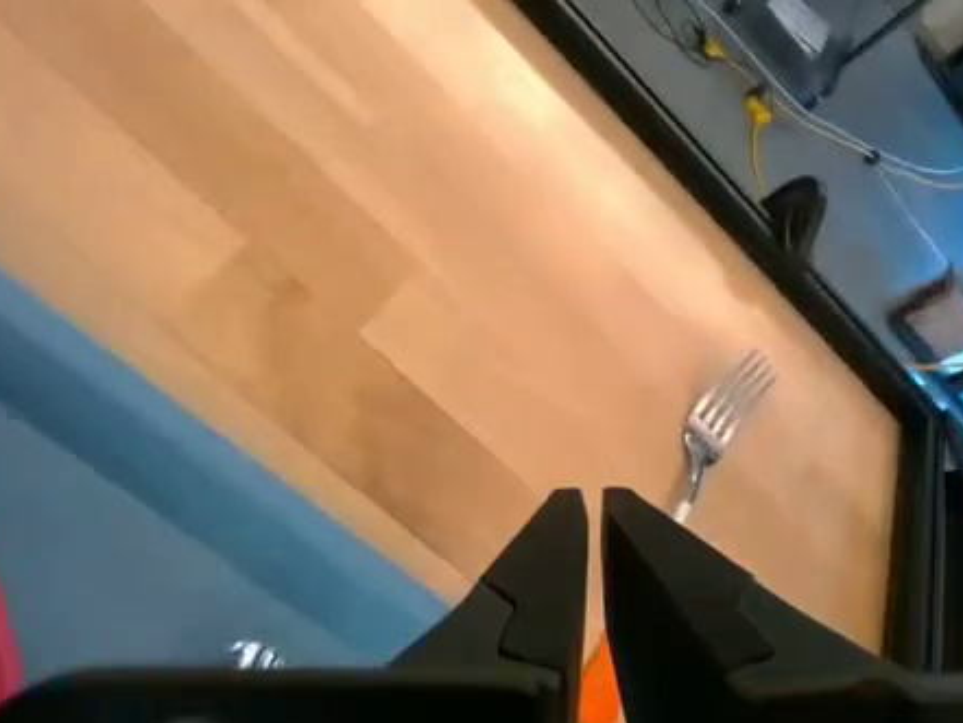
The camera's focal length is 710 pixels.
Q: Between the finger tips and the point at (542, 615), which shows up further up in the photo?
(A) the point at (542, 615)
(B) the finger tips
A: (B) the finger tips
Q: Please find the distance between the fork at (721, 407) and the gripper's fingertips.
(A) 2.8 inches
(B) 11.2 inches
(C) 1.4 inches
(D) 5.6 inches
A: (B) 11.2 inches
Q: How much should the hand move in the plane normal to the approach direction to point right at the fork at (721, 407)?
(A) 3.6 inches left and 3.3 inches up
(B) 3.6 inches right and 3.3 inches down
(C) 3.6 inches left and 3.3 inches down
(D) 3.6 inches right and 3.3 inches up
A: (B) 3.6 inches right and 3.3 inches down
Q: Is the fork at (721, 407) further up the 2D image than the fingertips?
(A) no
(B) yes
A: (B) yes
